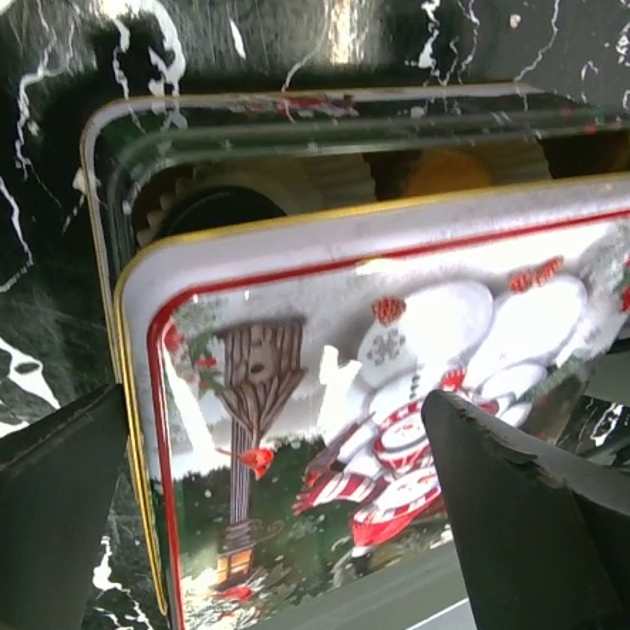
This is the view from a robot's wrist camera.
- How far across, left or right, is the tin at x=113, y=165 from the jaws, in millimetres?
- Looks like 36 millimetres to the left.
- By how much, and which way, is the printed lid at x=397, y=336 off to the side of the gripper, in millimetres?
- It comes to 31 millimetres to the right.
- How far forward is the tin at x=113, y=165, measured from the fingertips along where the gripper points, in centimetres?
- Still 2.4 centimetres.
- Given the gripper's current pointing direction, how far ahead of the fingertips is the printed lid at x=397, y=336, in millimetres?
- Roughly 9 millimetres.
